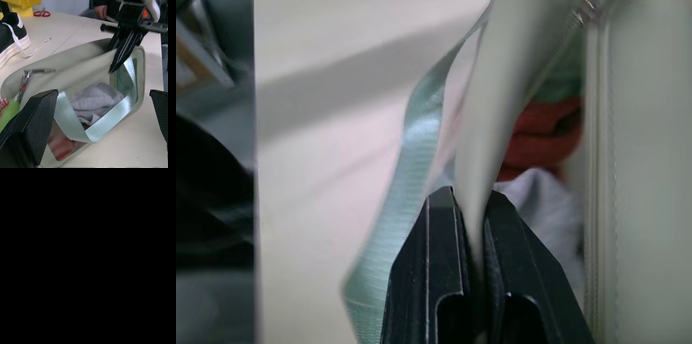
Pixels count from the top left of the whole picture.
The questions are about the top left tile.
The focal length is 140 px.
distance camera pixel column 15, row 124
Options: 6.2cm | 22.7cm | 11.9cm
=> 6.2cm
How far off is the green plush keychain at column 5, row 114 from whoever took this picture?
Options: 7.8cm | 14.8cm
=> 14.8cm
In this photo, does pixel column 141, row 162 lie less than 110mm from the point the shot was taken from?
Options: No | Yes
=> No
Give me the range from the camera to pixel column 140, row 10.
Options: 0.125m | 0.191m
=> 0.191m
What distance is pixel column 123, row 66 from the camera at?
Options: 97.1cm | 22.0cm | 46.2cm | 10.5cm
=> 22.0cm
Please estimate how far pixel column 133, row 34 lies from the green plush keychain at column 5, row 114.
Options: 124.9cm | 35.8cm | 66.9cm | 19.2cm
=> 19.2cm
